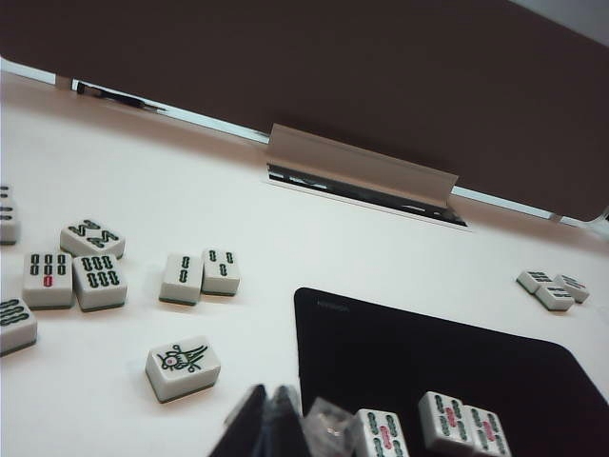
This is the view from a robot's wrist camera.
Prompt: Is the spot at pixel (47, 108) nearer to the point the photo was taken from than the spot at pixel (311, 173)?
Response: yes

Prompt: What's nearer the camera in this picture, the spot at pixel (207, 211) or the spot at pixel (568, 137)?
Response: the spot at pixel (207, 211)

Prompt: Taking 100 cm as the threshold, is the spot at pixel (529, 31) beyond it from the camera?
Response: no

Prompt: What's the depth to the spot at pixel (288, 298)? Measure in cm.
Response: around 44.0 cm

